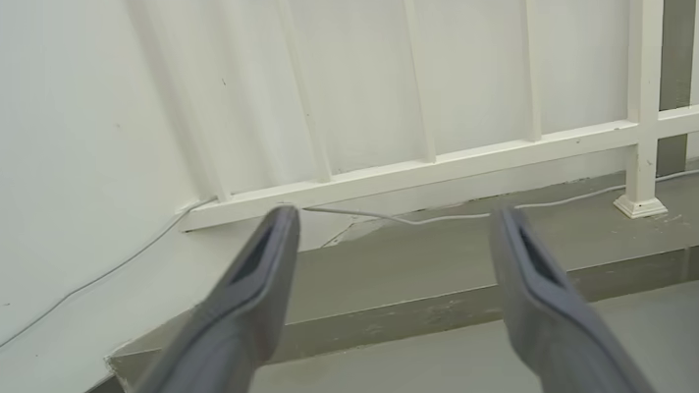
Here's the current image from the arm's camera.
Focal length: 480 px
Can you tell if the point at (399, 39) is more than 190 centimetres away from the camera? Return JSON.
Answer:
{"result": false}
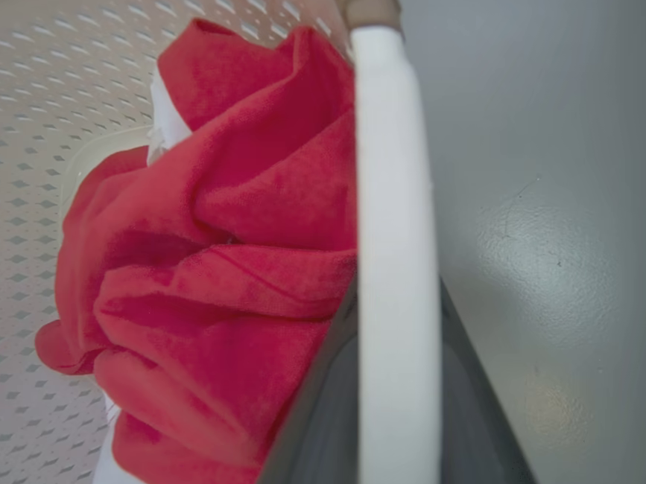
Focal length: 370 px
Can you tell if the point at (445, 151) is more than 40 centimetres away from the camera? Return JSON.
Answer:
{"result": false}
